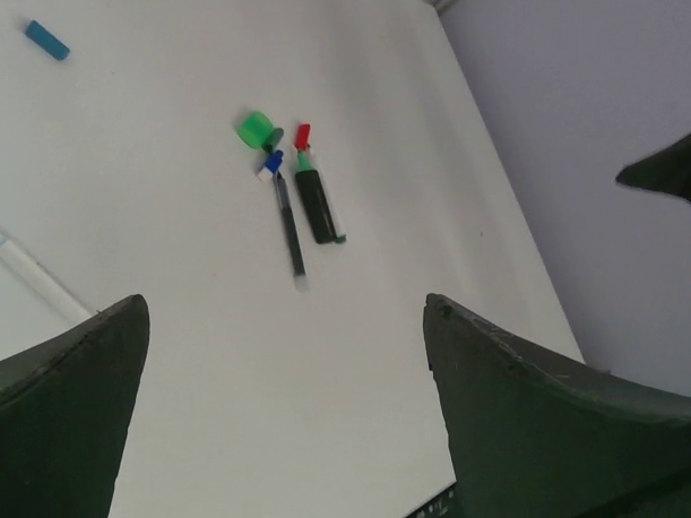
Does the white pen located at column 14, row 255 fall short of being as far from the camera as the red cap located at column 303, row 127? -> Yes.
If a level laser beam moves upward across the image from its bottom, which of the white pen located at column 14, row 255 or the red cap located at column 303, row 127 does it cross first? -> The white pen.
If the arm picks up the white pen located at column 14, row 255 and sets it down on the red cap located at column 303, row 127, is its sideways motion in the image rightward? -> Yes.
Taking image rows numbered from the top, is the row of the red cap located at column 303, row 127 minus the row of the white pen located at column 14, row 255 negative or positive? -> Negative.
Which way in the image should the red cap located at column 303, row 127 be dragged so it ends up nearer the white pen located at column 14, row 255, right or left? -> Left.
